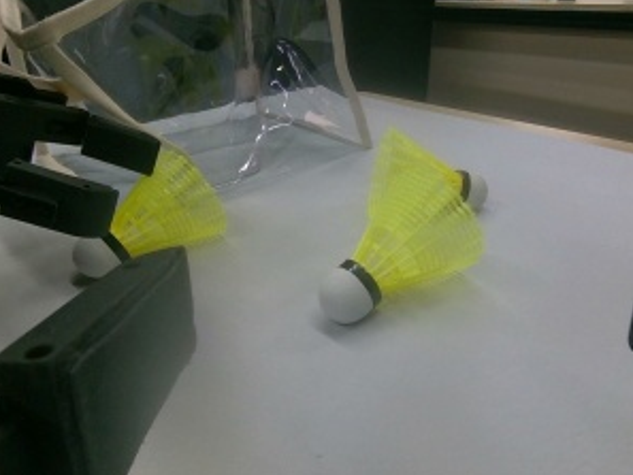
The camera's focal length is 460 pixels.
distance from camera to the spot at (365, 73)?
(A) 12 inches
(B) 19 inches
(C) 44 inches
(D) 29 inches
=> C
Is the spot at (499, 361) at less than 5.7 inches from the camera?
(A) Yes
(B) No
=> B
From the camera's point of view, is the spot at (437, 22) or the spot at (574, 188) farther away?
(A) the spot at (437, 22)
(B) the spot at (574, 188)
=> A
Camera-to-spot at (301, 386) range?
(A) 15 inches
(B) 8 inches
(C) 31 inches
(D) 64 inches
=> B
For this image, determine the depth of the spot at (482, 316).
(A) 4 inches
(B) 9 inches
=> B
